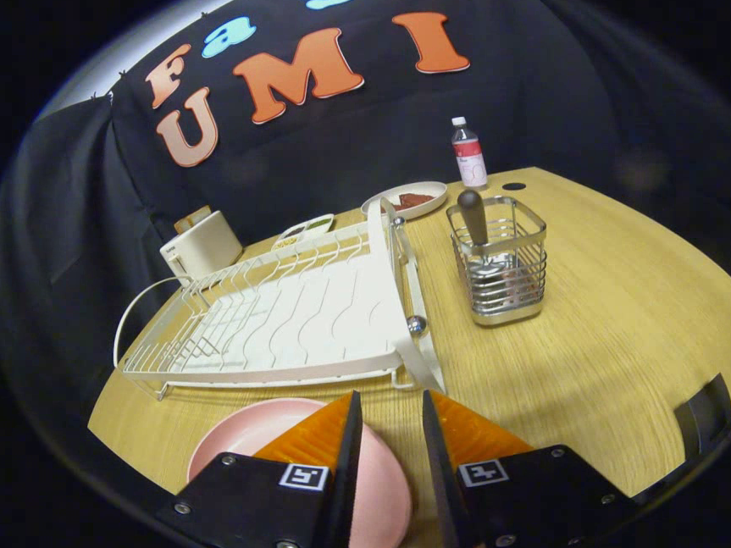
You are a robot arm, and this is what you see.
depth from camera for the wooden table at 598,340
around 0.168 m
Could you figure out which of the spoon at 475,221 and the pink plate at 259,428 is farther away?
the pink plate
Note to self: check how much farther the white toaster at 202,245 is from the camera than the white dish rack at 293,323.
around 0.216 m
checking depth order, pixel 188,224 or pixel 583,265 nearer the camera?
pixel 583,265
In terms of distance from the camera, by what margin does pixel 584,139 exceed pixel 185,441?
around 0.327 m
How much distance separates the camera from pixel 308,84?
around 0.575 m
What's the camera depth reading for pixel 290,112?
around 0.632 m
